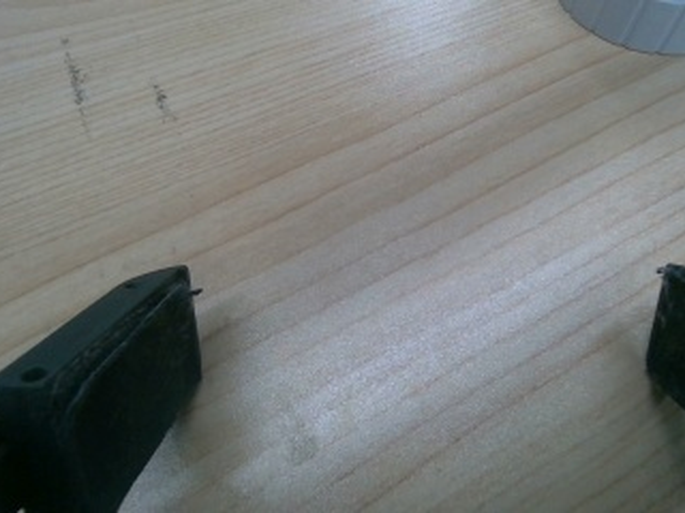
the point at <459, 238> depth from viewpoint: 0.108 m
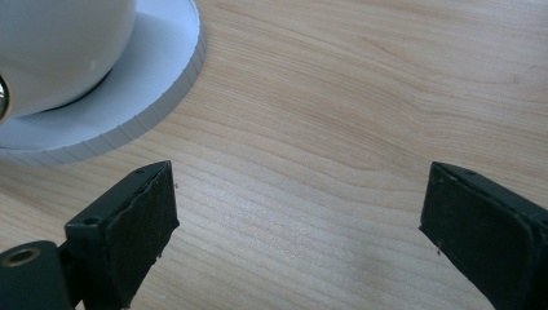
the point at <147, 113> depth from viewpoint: 0.160 m
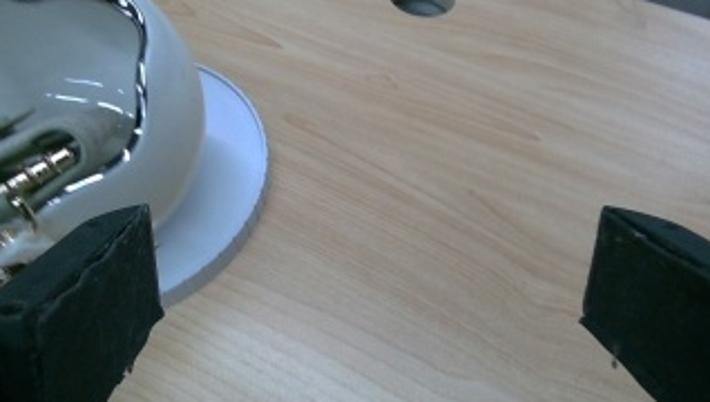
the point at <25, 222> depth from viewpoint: 0.139 m
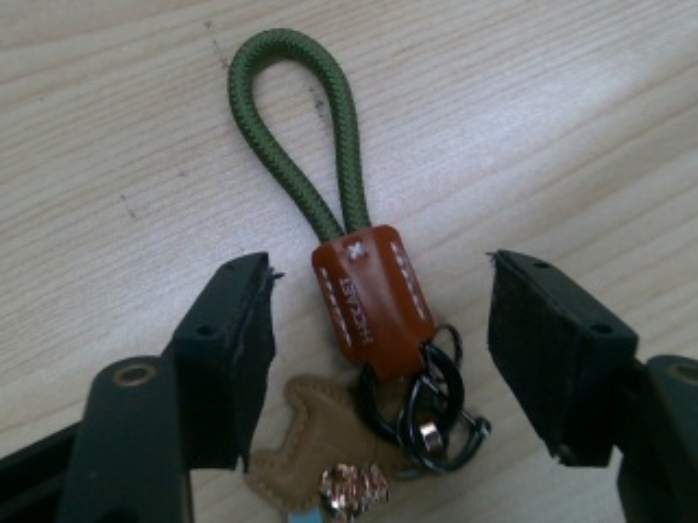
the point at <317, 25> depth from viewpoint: 0.142 m
